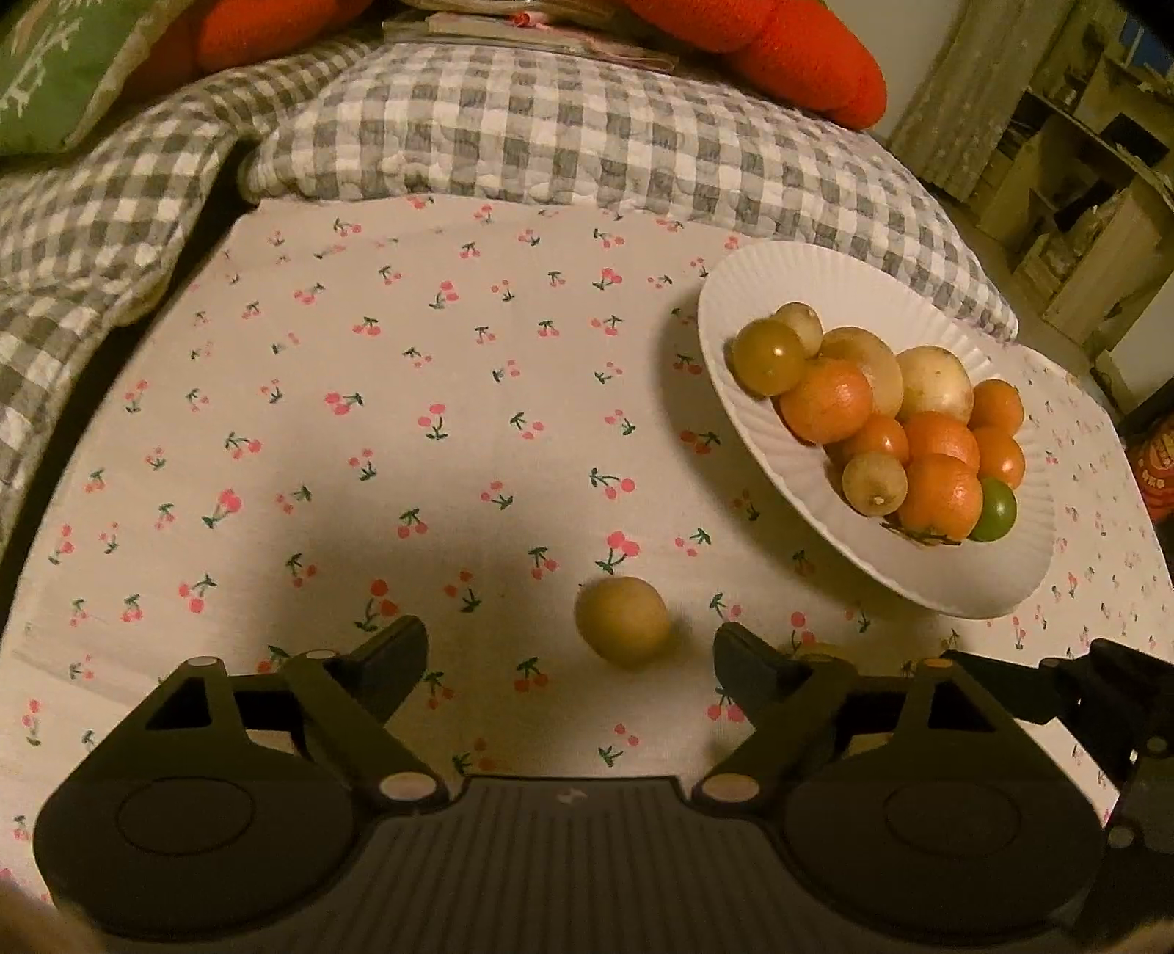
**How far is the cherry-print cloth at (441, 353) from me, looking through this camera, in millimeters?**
roughly 235 millimeters

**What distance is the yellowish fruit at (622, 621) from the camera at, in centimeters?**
roughly 16.6 centimeters

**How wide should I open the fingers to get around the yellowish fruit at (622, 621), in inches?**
roughly 1.1 inches

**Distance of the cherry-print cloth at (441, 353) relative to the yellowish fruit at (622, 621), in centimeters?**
roughly 14.5 centimeters

